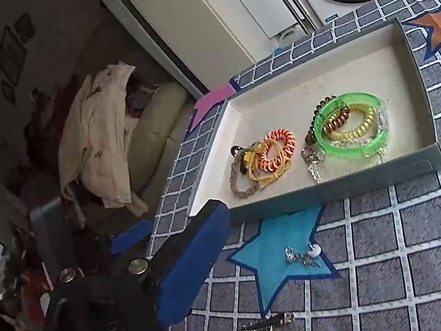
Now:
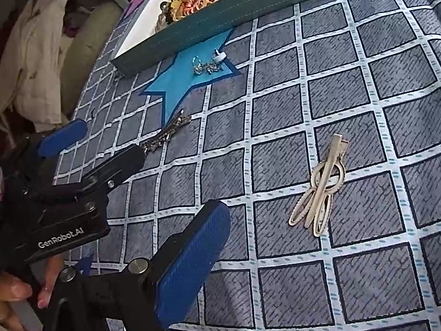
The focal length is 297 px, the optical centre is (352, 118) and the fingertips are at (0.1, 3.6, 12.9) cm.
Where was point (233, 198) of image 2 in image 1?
out of view
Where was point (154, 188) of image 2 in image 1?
out of view
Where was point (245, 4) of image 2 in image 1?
[335, 191]
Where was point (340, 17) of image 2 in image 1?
out of view
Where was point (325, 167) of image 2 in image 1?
out of view
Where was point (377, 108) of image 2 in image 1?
out of view
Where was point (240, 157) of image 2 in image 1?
out of view
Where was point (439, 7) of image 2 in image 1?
out of view
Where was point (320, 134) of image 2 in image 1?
out of view
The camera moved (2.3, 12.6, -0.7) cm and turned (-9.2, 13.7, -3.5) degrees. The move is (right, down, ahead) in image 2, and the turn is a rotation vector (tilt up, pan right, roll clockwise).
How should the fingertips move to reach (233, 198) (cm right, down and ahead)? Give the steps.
In image 1: out of view, so can't triangulate
Depth by eye ≈ 16.6 cm
Right of the camera ≈ -7.3 cm
Down from the camera ≈ 4.9 cm
From the fingertips = (right, down, depth) - fingertips = (-7.3, 4.9, 16.6) - (0.1, 3.6, 12.9) = (-7.4, 1.3, 3.7) cm
Would closing now pinch that exact spot? no
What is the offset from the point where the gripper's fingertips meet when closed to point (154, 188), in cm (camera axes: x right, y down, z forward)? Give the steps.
In image 1: out of view, so can't triangulate
Depth by eye ≈ 18.6 cm
Right of the camera ≈ -15.2 cm
Down from the camera ≈ 5.4 cm
From the fingertips = (right, down, depth) - fingertips = (-15.2, 5.4, 18.6) - (0.1, 3.6, 12.9) = (-15.3, 1.8, 5.7) cm
Would closing now pinch that exact spot? no
